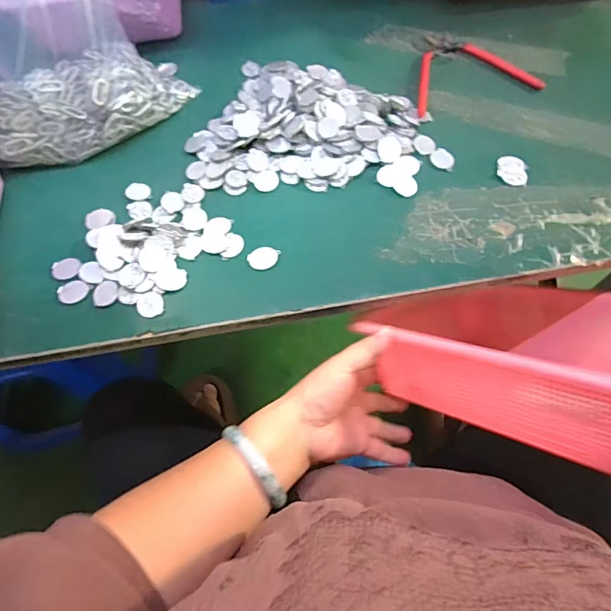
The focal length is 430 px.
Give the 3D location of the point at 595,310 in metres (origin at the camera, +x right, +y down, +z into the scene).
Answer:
(0.279, 0.005, 0.418)

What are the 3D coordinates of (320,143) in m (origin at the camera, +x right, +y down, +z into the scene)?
(0.015, -0.165, 0.442)

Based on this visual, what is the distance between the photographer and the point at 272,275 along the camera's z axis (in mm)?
388

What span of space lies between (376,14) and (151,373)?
2.560ft

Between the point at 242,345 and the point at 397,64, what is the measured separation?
0.717 meters

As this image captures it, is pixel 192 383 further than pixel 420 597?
Yes

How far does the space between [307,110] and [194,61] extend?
7.50 inches

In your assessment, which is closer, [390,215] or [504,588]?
[504,588]

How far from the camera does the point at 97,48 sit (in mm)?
491

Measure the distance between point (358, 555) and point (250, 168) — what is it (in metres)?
0.369

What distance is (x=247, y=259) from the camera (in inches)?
15.47

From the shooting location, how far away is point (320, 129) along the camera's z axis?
1.445 ft

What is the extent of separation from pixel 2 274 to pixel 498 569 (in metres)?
0.440

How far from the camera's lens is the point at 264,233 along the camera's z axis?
1.336 feet

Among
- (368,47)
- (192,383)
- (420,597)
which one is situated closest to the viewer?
(420,597)

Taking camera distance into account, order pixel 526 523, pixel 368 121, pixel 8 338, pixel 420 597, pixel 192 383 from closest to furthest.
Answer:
pixel 420 597, pixel 526 523, pixel 8 338, pixel 368 121, pixel 192 383

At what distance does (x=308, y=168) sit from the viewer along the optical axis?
43.6cm

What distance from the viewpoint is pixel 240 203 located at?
0.425 meters

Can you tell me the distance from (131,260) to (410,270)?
24.9 centimetres

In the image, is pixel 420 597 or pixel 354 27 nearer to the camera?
pixel 420 597

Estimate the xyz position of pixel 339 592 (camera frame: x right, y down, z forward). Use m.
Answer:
(0.012, 0.099, 0.149)

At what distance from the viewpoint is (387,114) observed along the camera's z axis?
1.502 ft

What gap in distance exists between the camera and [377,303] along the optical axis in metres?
0.381
